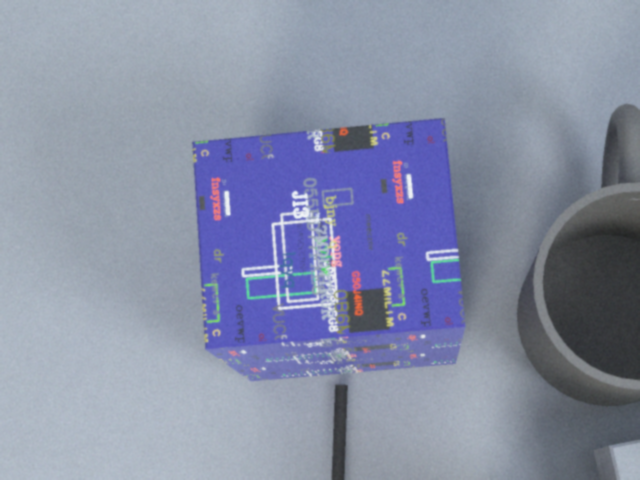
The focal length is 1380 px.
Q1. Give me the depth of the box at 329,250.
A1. 42.8 centimetres.

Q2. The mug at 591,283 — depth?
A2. 53.6 centimetres.

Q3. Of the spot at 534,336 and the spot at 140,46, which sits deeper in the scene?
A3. The spot at 140,46.

